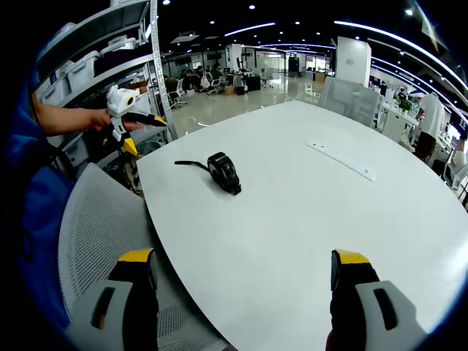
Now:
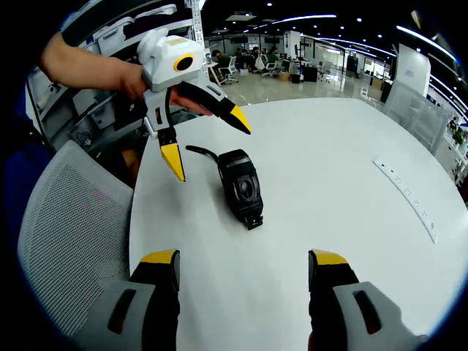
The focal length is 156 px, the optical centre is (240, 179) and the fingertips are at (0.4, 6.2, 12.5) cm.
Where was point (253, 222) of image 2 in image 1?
[236, 189]
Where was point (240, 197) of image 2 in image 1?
[226, 176]
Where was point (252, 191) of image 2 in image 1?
[232, 170]
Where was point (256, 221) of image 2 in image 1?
[237, 188]
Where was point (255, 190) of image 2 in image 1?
[233, 170]
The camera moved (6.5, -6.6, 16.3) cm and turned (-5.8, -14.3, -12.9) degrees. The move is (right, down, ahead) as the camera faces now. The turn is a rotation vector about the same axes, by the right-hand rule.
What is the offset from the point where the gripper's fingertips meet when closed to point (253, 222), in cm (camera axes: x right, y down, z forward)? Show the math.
In image 1: (236, 189)
Lens distortion: small
Without the rotation = (236, 189) rotated by (5.8, 14.3, 12.9) degrees = (275, 177)
Shift in y = 177 − 222 = -45 px
Pixels from centre = 177 − 179 = -2 px
Depth = (focal length × move down − pixels from centre × move ahead) ÷ shift = (156 × (-6.6) − (-2) × 16.3) ÷ (-45) = (-1029.6 − (-32.6)) ÷ (-45) = -997 ÷ (-45) = 22.2 cm
Right of the camera ≈ 1.9 cm
Down from the camera ≈ 6.4 cm
From the fingertips = (right, down, depth) − fingertips = (1.9, 6.4, 22.2) − (0.4, 6.2, 12.5) = (1.5, 0.2, 9.7) cm
Between the fingers? no
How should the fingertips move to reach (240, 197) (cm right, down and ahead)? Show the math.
In image 1: (226, 176)
Lens distortion: small
Without the rotation = (226, 176) rotated by (5.8, 14.3, 12.9) degrees = (268, 161)
Shift in y = 161 − 197 = -36 px
Pixels from centre = 161 − 179 = -18 px
Depth = (focal length × move down − pixels from centre × move ahead) ÷ shift = (156 × (-6.6) − (-18) × 16.3) ÷ (-36) = (-1029.6 − (-293.4)) ÷ (-36) = -736.2 ÷ (-36) = 20.5 cm
Right of the camera = (x − centre x) × depth ÷ focal length = (240 − 240) × 20.5 ÷ 156 = 0.0 cm
Down from the camera = (y − centre y) × depth ÷ focal length = (197 − 179) × 20.5 ÷ 156 = 2.4 cm
From the fingertips = (right, down, depth) − fingertips = (0.0, 2.4, 20.5) − (0.4, 6.2, 12.5) = (-0.4, -3.8, 8.0) cm
Between the fingers? no
